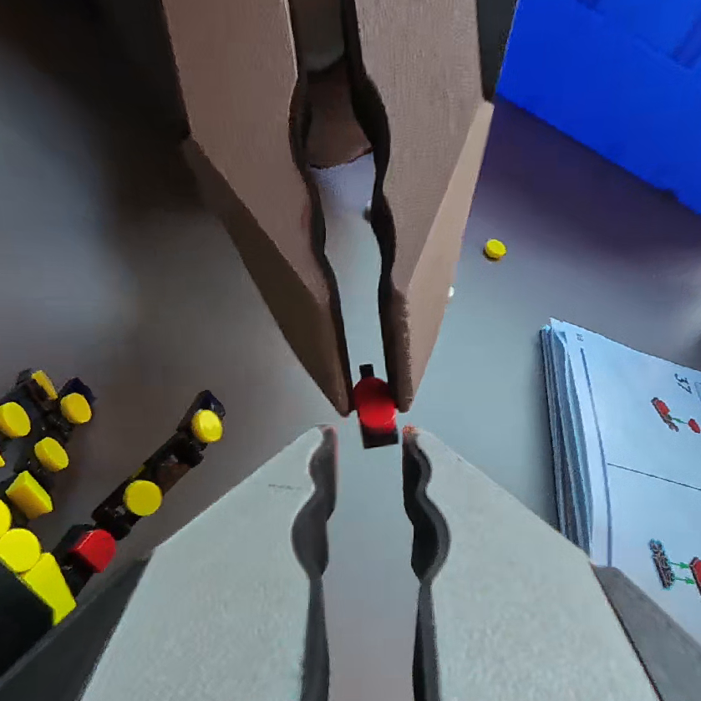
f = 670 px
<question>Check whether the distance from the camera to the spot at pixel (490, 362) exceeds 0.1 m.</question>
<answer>Yes</answer>
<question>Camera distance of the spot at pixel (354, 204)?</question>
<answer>0.276 m</answer>
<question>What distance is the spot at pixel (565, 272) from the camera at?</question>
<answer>0.291 m</answer>
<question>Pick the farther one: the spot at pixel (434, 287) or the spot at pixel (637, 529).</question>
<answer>The spot at pixel (637, 529)</answer>
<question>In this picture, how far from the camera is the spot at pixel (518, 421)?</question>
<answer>0.234 m</answer>
